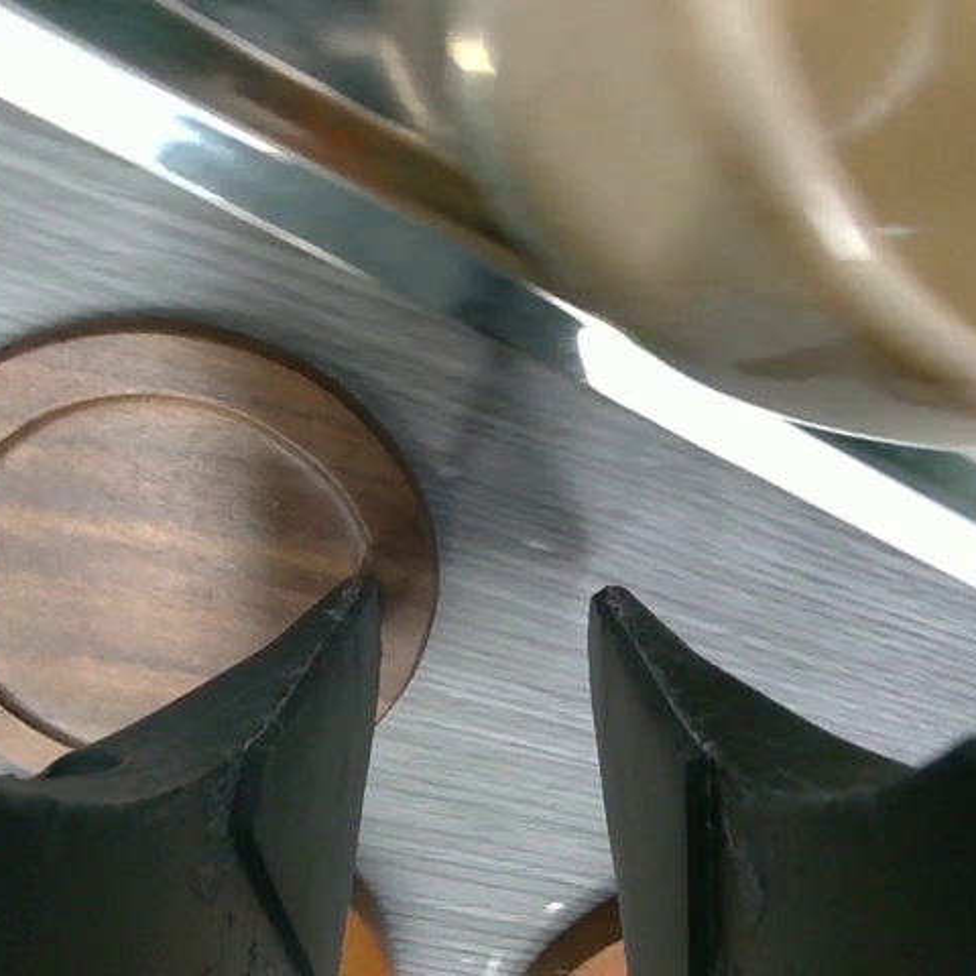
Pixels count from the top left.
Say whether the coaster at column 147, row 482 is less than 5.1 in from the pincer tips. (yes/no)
Yes.

